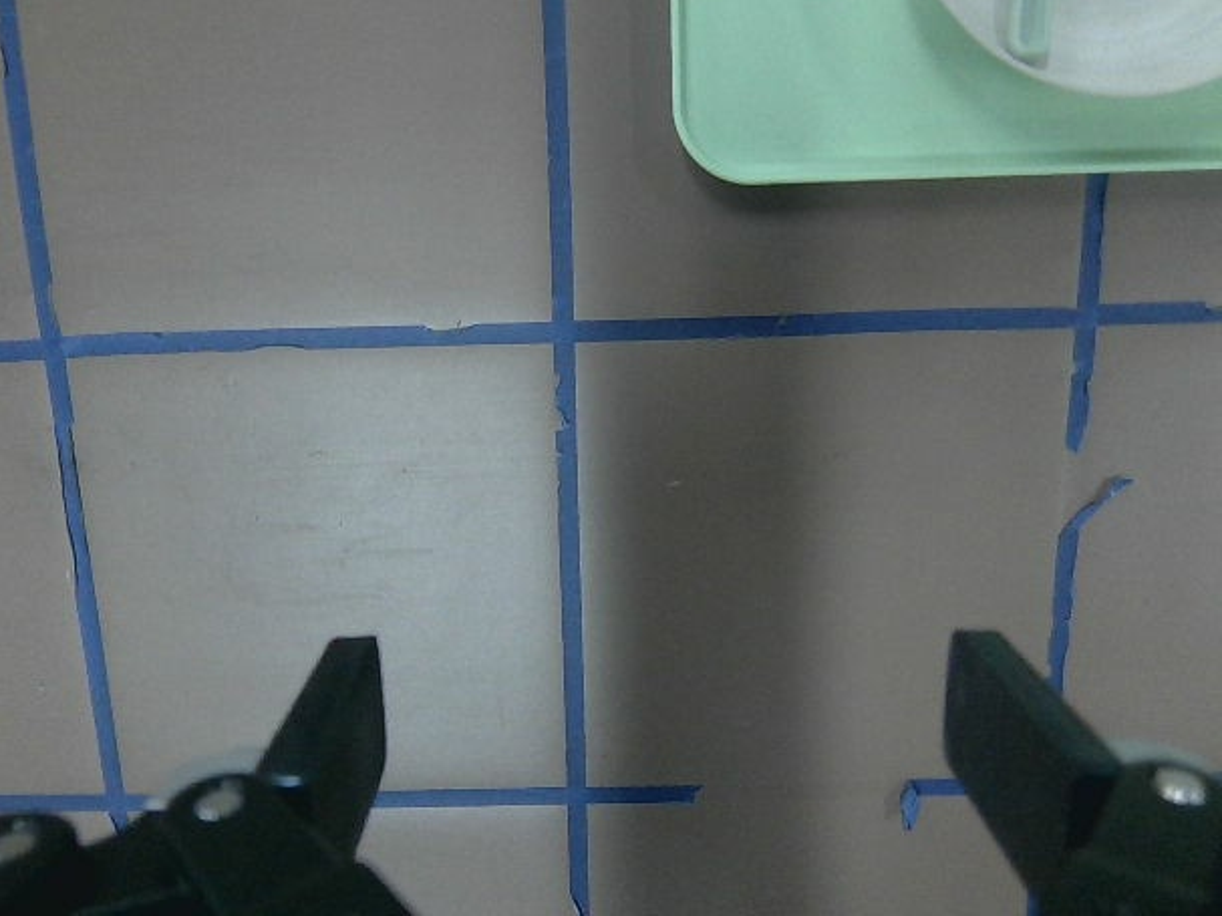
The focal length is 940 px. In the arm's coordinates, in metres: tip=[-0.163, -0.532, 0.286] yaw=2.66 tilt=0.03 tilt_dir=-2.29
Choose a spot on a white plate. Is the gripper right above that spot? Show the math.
White plate: pixel (1134, 21)
Spot straight below the gripper: (628, 403)
Offset right in the picture: about 0.222 m
Offset up in the picture: about 0.165 m
Picture right, in the arm's axes = (cos(yaw), sin(yaw)) = (cos(2.66), sin(2.66)) = (-0.886, 0.463)
Picture up, in the arm's axes = (-sin(yaw), cos(yaw)) = (-0.463, -0.886)
Move = offset right * picture right + offset up * picture up = 0.222 * (-0.886, 0.463) + 0.165 * (-0.463, -0.886) = (-0.273, -0.043) m
Goal = tip + move = (-0.163, -0.532) + (-0.273, -0.043) = (-0.436, -0.575) m
Length of the move = sqrt((-0.273)^2 + (-0.043)^2) = 0.276 m
Lined up (within 0.02 m)? 0.276 >= 0.02, so no
